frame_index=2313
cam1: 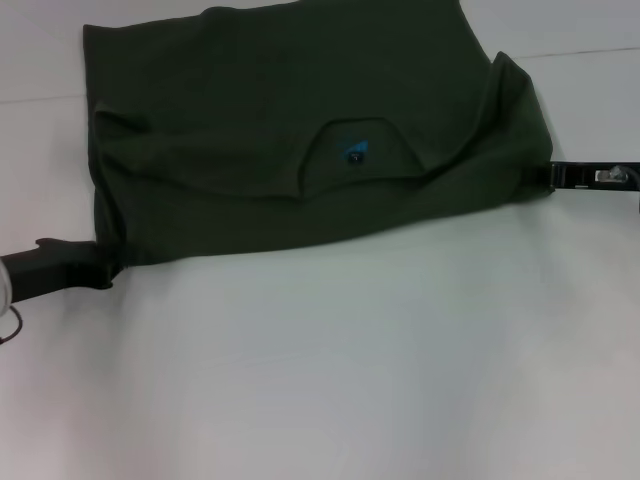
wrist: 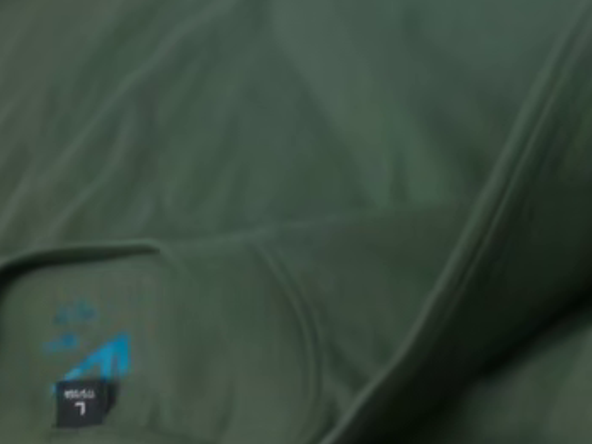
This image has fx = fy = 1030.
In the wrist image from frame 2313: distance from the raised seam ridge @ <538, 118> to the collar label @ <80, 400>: 16.4 cm
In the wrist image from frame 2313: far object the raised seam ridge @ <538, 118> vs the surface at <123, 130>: the surface at <123, 130>
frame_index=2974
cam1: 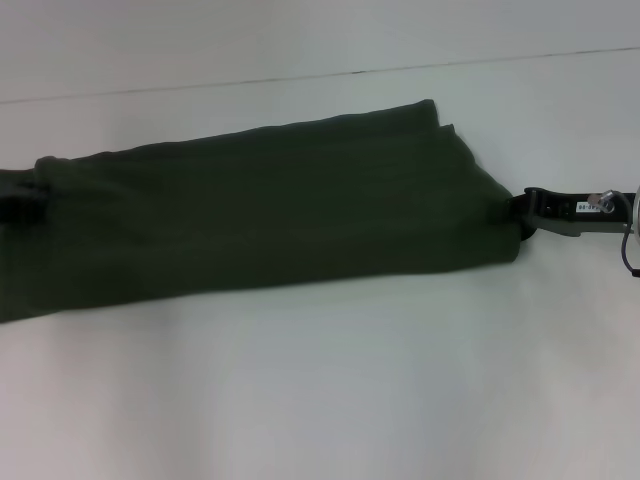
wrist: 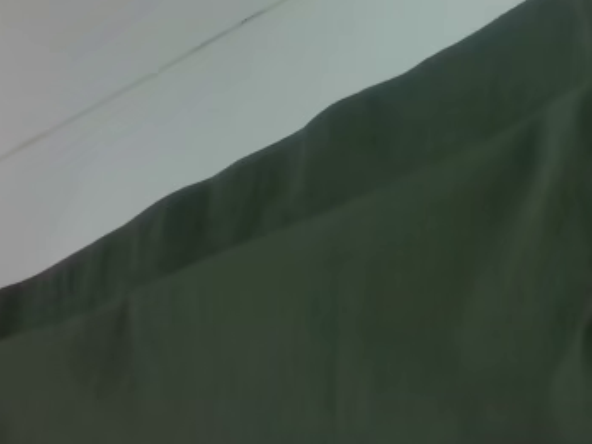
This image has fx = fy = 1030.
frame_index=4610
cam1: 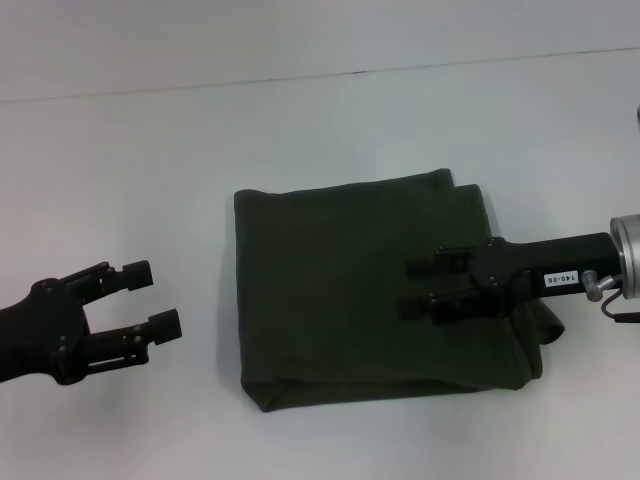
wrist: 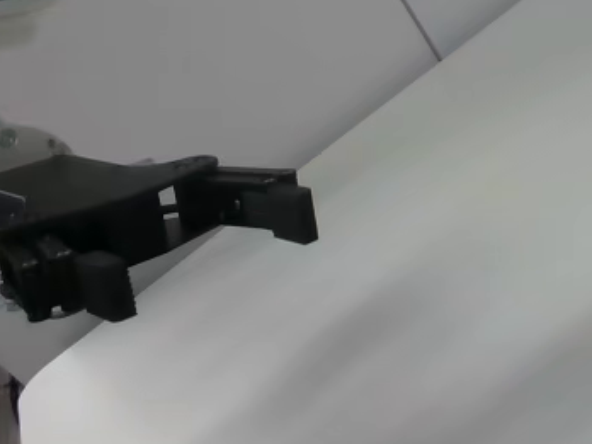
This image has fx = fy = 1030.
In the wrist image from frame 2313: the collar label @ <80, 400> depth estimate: 32.9 cm
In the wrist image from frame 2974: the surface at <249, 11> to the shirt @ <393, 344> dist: 21.7 cm
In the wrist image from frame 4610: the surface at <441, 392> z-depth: 48.4 cm
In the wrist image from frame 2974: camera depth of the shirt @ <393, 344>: 29.9 cm
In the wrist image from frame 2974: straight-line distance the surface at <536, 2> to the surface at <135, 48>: 26.7 cm
